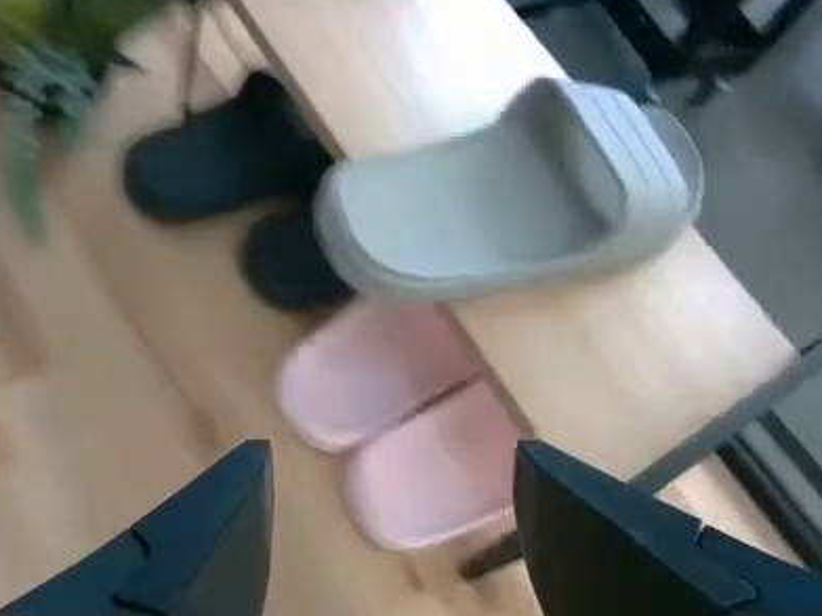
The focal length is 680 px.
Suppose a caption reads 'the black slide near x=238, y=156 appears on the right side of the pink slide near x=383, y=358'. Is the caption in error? Yes.
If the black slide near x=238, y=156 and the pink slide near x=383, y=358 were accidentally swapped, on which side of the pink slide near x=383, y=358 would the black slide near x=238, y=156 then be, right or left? Right.
